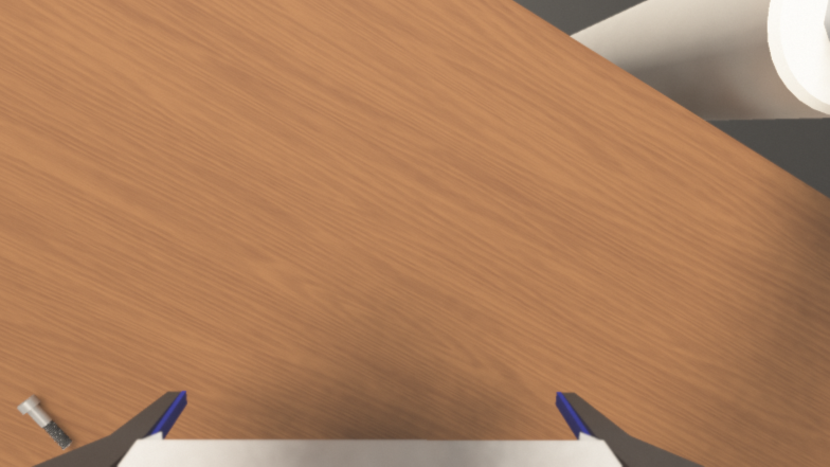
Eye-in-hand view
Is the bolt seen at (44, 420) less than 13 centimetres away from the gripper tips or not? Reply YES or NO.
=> NO
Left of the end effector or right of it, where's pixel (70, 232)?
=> left
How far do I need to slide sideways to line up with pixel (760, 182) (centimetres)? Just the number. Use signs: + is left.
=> -19.6
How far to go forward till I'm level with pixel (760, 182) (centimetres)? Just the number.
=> 10.9
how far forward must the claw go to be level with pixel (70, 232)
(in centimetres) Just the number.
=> 10.6
